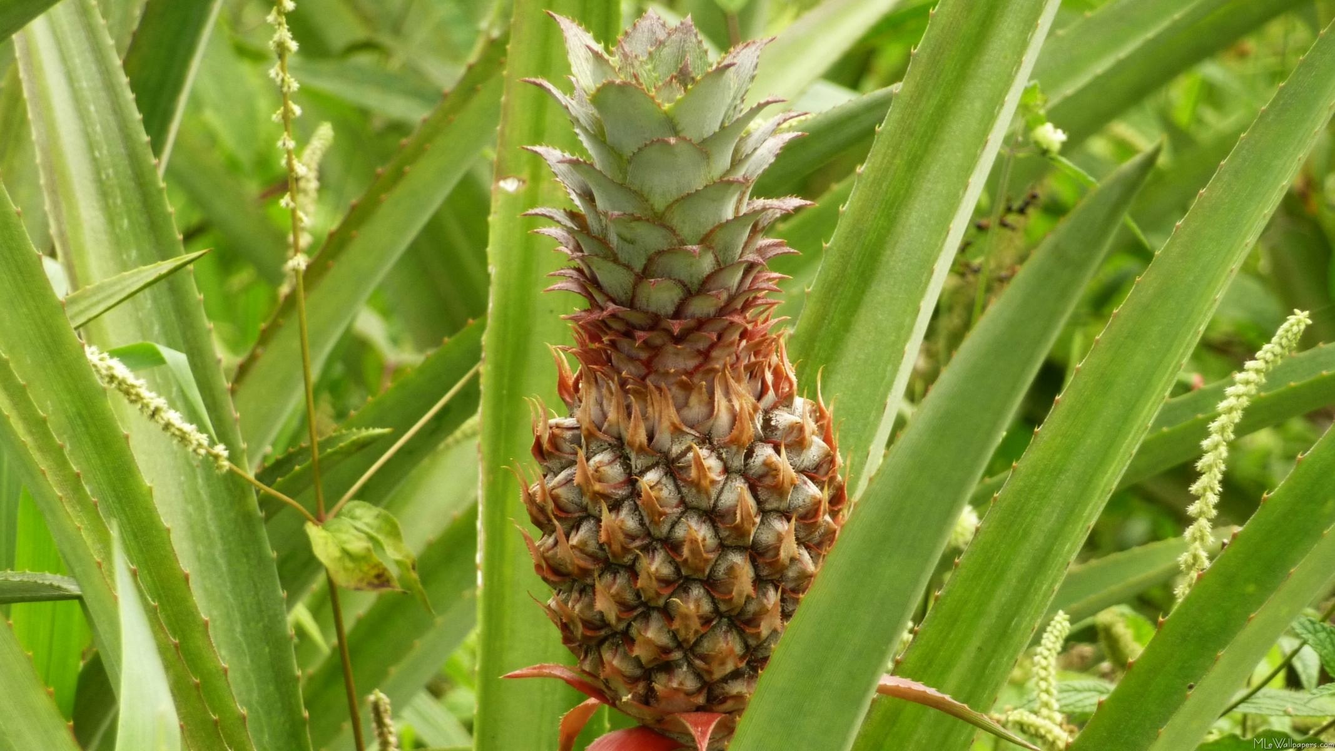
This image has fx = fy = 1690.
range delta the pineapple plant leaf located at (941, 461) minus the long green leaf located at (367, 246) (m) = -0.321
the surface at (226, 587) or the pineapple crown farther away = surface at (226, 587)
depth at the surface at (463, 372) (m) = 0.813
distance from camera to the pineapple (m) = 0.598
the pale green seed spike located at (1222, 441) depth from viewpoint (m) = 0.623
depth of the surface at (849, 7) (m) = 0.879
